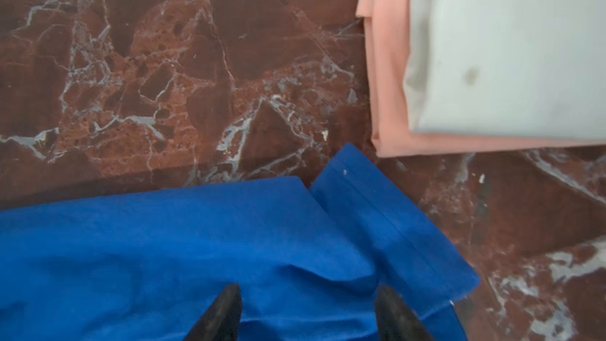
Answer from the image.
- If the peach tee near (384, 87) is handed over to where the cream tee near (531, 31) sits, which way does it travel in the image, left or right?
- right
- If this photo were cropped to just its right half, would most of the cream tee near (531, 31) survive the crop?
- yes
